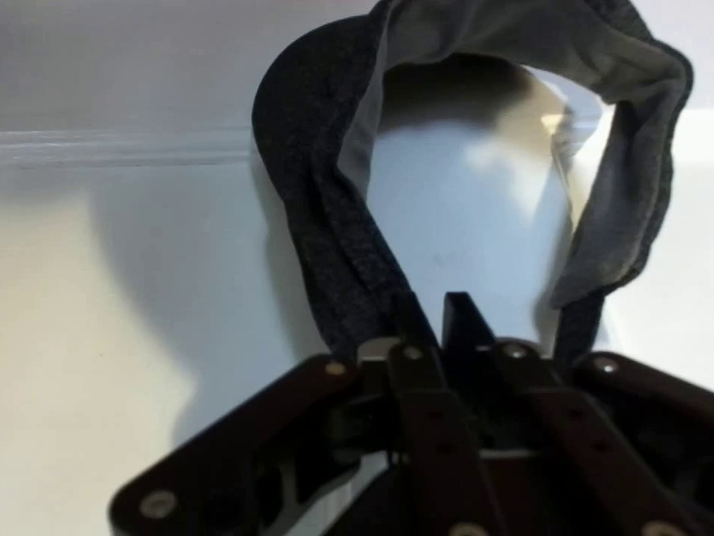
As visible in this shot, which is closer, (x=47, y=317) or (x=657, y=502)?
(x=657, y=502)

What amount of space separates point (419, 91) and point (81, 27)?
263 mm

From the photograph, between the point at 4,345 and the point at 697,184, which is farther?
the point at 697,184

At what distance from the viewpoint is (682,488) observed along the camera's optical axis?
107mm

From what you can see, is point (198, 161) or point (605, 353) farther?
point (198, 161)

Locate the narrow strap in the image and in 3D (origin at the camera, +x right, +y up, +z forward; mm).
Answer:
(578, 327), at (85, -23, 215)

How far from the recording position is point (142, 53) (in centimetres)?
37.3

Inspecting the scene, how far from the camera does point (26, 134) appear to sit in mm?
315

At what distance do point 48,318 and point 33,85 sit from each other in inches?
7.38

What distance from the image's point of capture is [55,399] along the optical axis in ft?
0.734

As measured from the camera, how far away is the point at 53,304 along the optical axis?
0.833 feet

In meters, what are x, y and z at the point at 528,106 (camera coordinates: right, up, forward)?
(0.099, 0.093, 0.320)

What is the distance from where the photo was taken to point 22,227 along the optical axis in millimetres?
286

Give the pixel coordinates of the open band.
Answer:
[337, 231]

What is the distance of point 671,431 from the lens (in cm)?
10.8

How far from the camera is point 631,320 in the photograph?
9.44 inches

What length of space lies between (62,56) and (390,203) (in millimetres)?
266

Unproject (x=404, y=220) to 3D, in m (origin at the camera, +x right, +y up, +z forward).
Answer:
(0.023, 0.023, 0.271)

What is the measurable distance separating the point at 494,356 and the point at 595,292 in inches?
4.23
